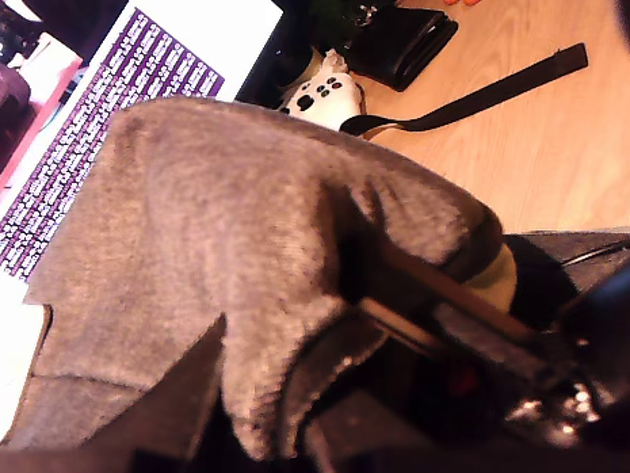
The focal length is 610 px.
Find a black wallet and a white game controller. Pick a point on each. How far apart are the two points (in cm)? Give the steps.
Black wallet: at (394, 44), depth: about 66.5 cm
White game controller: at (328, 98), depth: about 67.2 cm
Offset across the image: about 9.1 cm
Depth offset = 67.2 - 66.5 = 0.7 cm
Straight-line distance = sqrt(offset across the image^2 + depth offset^2) = sqrt(9.1^2 + 0.7^2) = 9.1 cm
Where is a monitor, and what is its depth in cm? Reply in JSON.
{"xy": [57, 0], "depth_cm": 55.3}
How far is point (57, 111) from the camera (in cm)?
55.8
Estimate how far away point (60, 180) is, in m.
0.56
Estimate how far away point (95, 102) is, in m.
0.57
